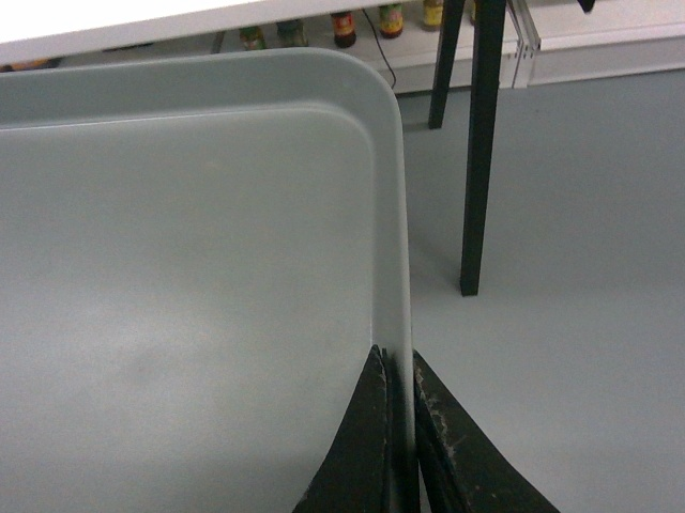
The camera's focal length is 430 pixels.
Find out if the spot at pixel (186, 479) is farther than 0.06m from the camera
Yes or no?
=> yes
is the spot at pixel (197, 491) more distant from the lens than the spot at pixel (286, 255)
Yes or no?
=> no
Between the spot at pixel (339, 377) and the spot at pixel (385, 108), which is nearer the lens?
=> spot at pixel (339, 377)
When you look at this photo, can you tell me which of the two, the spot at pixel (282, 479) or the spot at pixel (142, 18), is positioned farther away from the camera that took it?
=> spot at pixel (142, 18)
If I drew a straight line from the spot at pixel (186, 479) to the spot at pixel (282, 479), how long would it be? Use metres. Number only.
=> 0.022
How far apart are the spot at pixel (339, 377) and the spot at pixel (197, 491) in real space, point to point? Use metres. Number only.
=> 0.040
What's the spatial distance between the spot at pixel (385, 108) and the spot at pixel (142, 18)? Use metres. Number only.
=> 0.425
